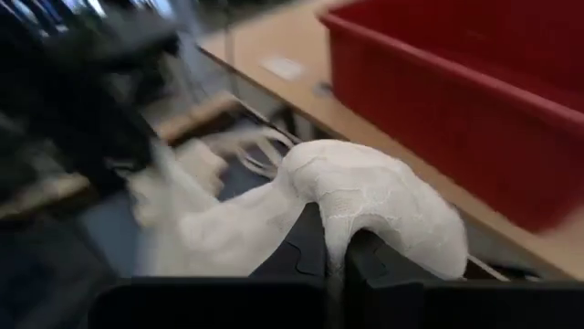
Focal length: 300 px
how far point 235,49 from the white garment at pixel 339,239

about 1186 millimeters

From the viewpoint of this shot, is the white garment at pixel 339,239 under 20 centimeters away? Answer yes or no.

yes

